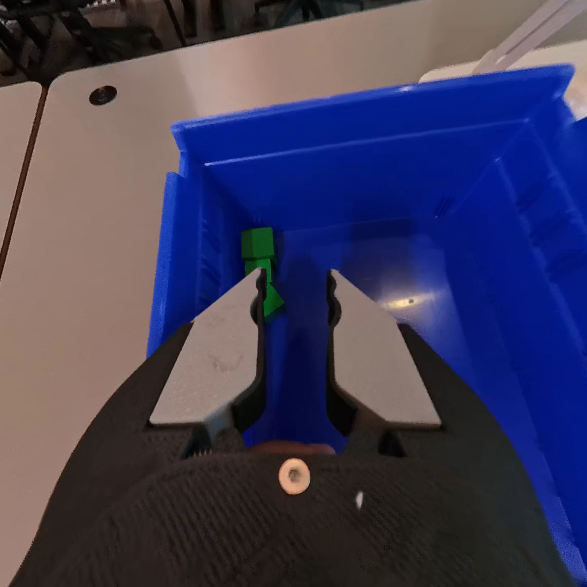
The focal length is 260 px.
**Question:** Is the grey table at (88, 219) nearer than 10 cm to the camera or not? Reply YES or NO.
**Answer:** NO

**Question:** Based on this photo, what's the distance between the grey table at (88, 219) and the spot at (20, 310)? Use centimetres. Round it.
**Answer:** 10 cm

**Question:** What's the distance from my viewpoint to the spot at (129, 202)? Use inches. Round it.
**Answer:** 10 in

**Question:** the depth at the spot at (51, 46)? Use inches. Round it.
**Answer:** 70 in

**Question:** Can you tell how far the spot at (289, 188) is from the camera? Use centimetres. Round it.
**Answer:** 19 cm

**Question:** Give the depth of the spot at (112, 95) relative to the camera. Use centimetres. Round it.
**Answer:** 32 cm

